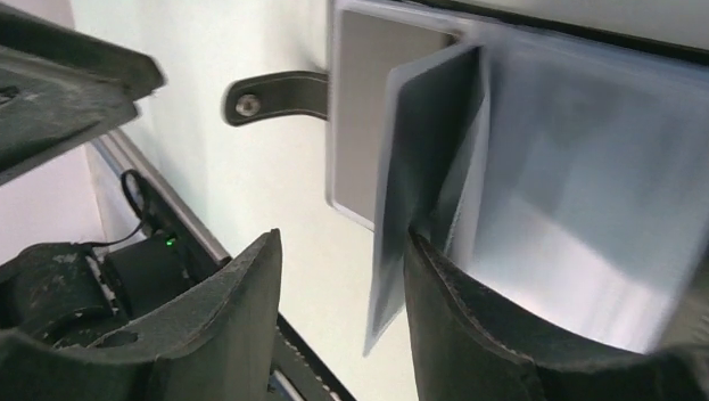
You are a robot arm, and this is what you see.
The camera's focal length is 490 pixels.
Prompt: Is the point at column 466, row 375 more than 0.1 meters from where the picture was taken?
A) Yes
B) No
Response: B) No

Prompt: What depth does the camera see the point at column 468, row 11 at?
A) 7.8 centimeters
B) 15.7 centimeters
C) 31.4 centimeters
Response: B) 15.7 centimeters

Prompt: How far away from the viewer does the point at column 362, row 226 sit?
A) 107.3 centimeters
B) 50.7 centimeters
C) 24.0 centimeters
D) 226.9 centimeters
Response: C) 24.0 centimeters

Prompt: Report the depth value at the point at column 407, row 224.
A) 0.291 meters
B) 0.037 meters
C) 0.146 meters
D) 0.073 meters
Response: C) 0.146 meters

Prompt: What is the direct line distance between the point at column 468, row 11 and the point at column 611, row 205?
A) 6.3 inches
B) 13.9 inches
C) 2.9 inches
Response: C) 2.9 inches

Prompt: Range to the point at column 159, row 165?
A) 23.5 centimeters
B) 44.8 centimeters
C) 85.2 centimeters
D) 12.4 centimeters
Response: B) 44.8 centimeters

